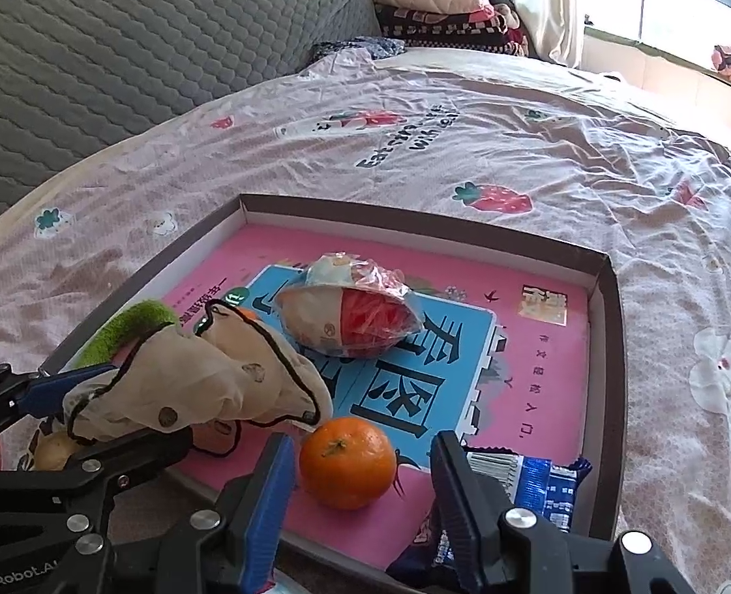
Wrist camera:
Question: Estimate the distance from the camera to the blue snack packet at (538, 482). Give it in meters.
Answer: 0.123 m

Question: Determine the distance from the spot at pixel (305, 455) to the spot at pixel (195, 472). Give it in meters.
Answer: 0.064 m

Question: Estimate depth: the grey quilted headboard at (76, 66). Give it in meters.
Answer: 0.547 m

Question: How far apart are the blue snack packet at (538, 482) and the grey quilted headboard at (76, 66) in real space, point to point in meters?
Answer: 0.941 m

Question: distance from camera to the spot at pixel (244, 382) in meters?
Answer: 0.133 m

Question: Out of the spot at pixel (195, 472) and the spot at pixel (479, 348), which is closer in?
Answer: the spot at pixel (195, 472)

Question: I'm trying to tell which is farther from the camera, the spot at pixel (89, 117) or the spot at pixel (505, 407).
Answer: the spot at pixel (89, 117)

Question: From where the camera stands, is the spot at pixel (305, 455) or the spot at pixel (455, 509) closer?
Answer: the spot at pixel (455, 509)

